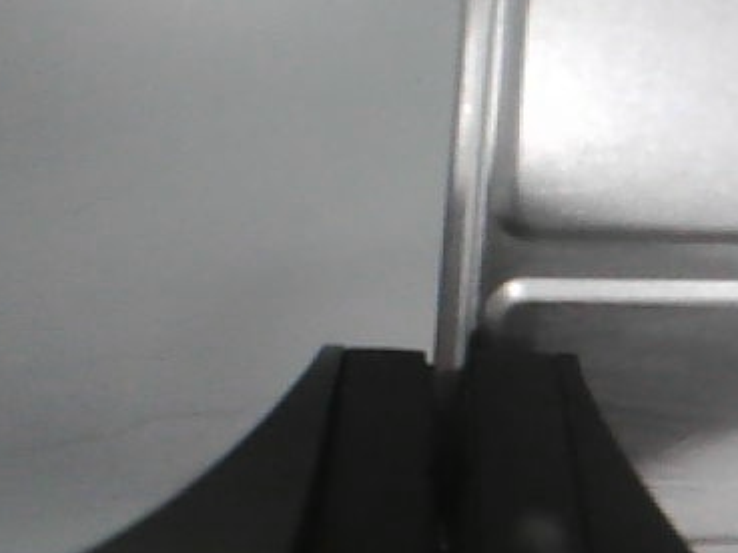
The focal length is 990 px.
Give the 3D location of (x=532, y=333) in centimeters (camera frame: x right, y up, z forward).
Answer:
(2.2, -0.8, 13.0)

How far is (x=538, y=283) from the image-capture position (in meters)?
0.127

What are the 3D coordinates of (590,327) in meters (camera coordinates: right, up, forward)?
(0.030, -0.007, 0.134)

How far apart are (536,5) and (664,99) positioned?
24 mm

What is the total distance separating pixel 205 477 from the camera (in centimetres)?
8.7

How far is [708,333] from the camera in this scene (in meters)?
0.140

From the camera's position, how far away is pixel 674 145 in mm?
133

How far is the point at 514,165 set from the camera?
12.8cm

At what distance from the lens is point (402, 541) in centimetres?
8.3

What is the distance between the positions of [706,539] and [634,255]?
46 millimetres

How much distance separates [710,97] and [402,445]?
7.0 centimetres

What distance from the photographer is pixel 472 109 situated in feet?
0.387

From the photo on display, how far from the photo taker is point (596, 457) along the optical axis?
93 millimetres

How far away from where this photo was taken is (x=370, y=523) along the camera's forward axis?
85 millimetres

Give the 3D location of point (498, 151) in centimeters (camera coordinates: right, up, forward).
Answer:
(1.7, 1.6, 12.7)
